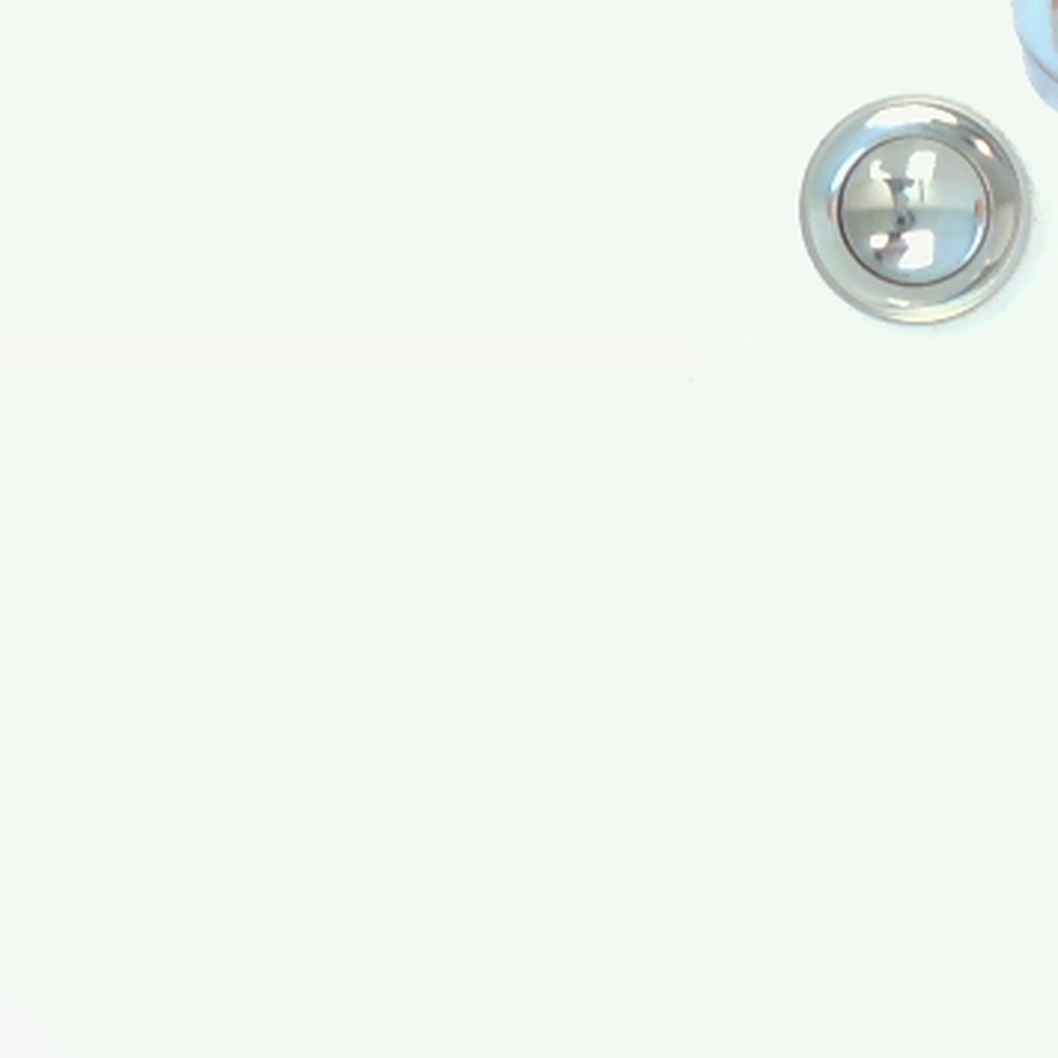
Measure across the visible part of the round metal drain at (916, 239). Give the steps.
Physical span ≈ 5.6 cm
Endpoints: (916, 96), (916, 323)
Span in the image = 323 − 96 = 227 px
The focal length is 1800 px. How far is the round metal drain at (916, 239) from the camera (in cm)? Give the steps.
Depth = focal length × physical span ÷ span in the image = 1800 × 5.6 ÷ 227 = 44.4 cm
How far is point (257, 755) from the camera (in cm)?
44.8
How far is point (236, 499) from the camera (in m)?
0.45
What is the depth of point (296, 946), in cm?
44.4
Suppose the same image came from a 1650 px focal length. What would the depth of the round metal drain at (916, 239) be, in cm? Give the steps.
Depth = focal length × physical span ÷ span in the image = 1650 × 5.6 ÷ 227 = 40.7 cm
